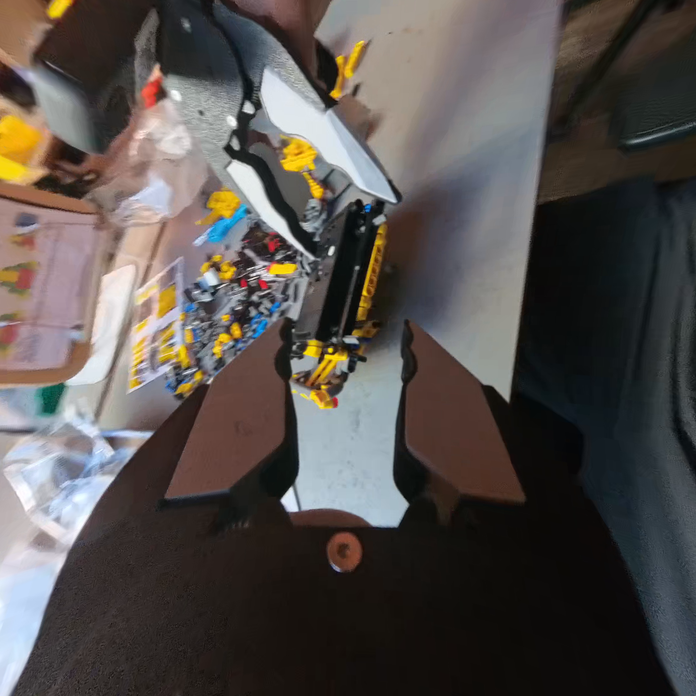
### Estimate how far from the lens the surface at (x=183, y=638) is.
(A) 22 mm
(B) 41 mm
(B) 41 mm

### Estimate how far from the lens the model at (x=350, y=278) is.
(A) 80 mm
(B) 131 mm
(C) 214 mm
(C) 214 mm

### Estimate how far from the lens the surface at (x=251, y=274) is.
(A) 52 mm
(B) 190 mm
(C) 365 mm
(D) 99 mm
(C) 365 mm

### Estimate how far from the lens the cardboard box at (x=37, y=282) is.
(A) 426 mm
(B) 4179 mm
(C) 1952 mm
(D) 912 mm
(A) 426 mm

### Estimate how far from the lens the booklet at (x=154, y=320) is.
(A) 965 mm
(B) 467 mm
(B) 467 mm

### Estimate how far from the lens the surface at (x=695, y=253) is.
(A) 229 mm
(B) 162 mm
(A) 229 mm

